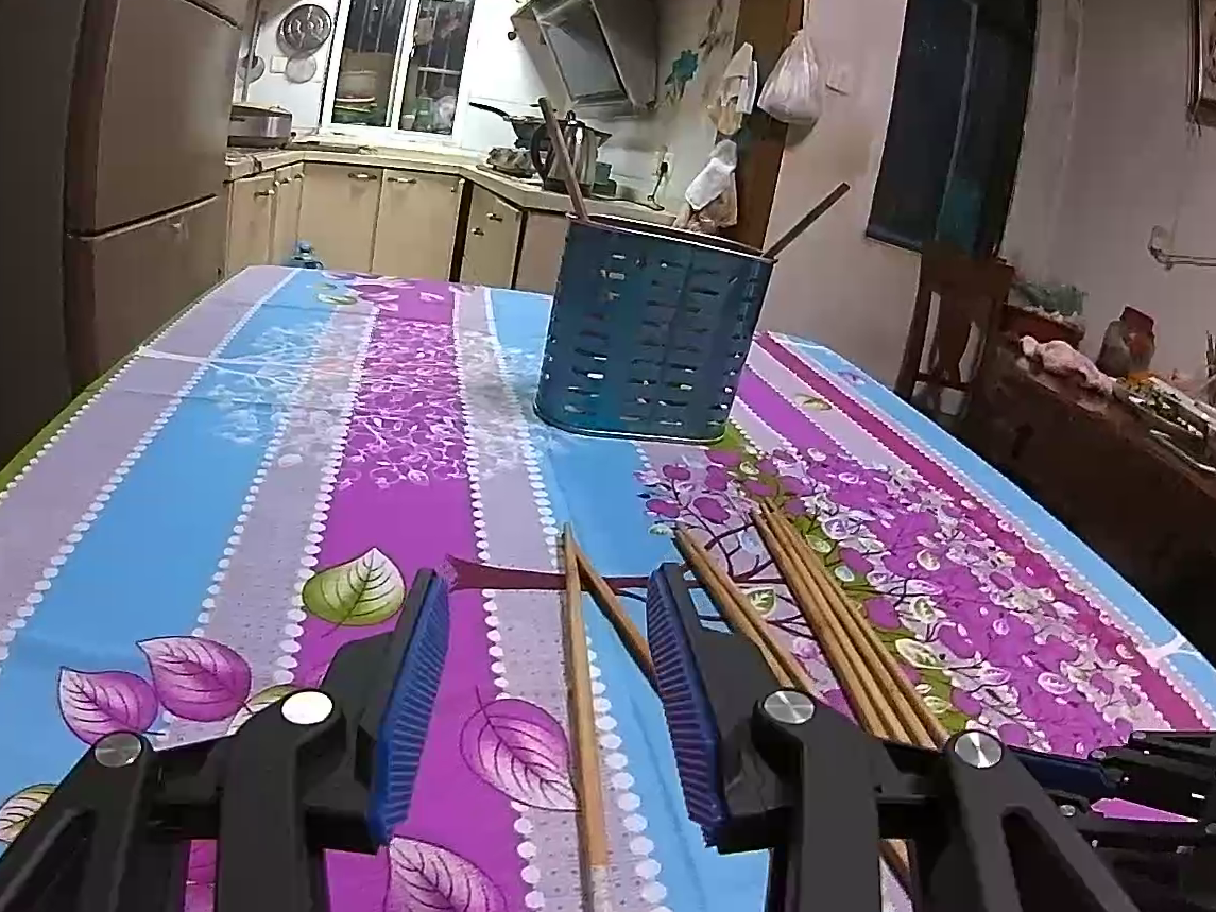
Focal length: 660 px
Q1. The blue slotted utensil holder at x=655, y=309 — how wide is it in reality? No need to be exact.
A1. That'd be about 14cm.

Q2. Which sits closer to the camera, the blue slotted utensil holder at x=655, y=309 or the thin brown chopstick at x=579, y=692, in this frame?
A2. I'd say the thin brown chopstick.

